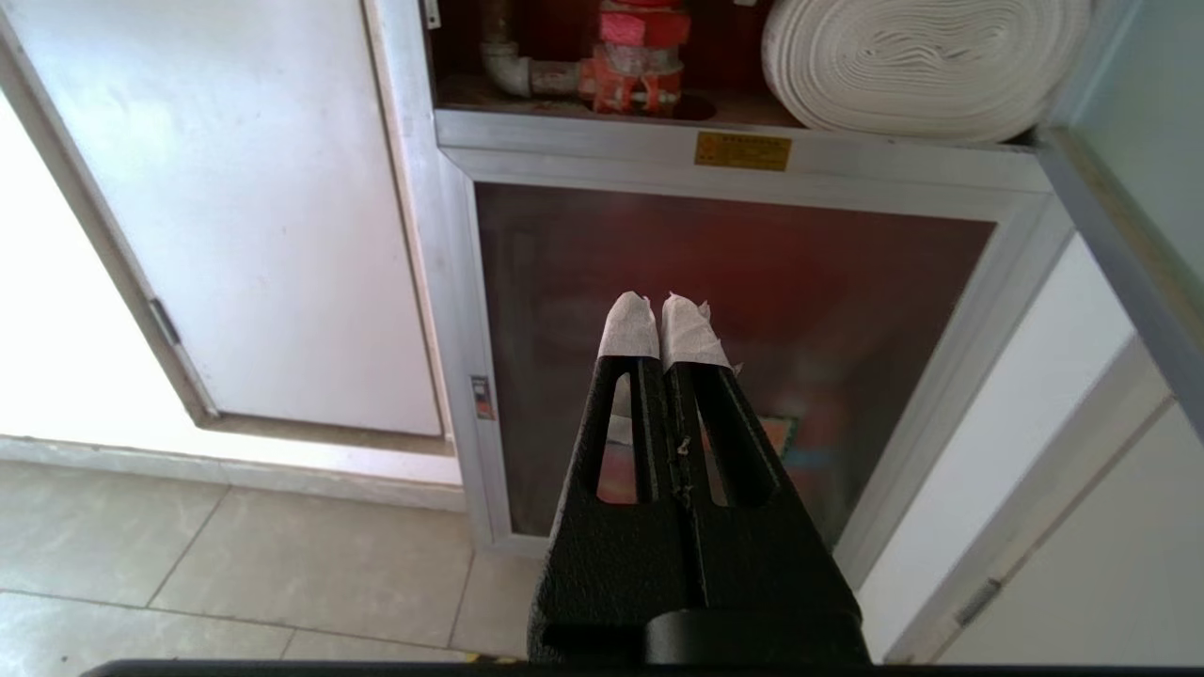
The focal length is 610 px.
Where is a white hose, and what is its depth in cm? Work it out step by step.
Position in the image: (942, 69)
Opposite edges: (765, 70), (1068, 70)
Size in the image = 1068 - 765 = 303 px
True size ≈ 26.9 cm
Depth = focal length · true size / size in the image = 610 · 26.9 / 303 = 54.2 cm
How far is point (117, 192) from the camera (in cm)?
96.2
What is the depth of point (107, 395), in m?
1.246
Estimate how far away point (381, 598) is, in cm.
120.9
